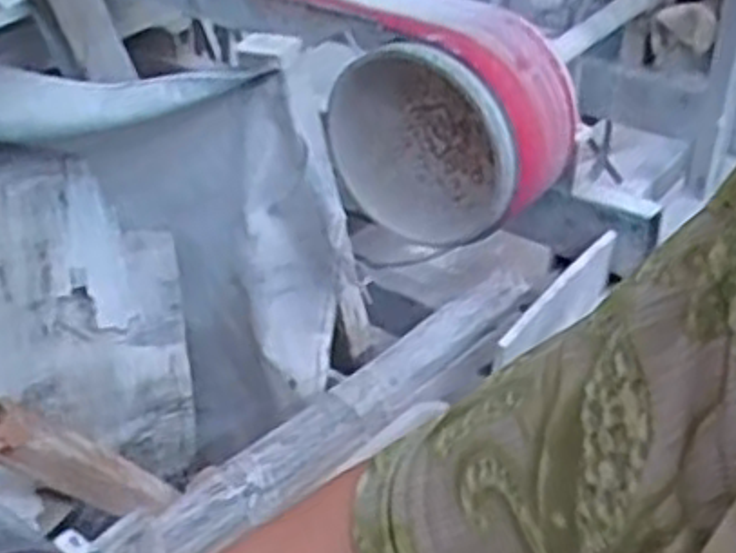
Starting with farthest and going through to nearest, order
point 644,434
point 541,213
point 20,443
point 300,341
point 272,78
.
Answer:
point 541,213, point 300,341, point 272,78, point 20,443, point 644,434

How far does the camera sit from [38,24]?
142.7 cm

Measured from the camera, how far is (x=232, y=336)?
1.52 meters

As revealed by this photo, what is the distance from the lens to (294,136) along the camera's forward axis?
1.33m

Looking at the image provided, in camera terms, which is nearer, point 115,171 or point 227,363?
point 115,171

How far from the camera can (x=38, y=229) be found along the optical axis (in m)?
1.41

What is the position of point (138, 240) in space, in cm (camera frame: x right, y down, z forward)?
(-31.9, -5.0, 146.5)

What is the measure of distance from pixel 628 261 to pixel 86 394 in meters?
0.79

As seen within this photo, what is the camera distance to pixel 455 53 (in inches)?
51.47

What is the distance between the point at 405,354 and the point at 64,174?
0.50 metres

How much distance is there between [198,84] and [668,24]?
82.9 cm

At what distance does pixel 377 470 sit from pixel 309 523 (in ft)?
0.12

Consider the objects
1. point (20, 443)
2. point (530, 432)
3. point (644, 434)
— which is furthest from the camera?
point (20, 443)

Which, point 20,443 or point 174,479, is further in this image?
point 174,479

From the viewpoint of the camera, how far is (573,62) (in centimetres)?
165.4

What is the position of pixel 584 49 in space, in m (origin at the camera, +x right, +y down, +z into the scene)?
(0.345, -0.361, 1.703)

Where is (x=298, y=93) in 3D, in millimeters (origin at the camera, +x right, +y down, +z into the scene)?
(-86, -226, 1305)

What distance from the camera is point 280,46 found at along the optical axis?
128.2cm

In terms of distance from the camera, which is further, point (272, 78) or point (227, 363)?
point (227, 363)

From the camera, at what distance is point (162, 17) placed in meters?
1.79

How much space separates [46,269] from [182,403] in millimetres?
283

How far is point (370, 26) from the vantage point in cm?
131.9

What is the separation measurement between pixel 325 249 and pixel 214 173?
0.579 feet
